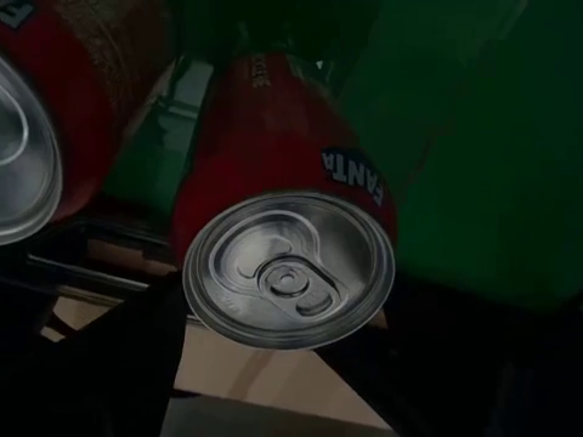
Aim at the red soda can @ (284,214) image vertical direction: Up
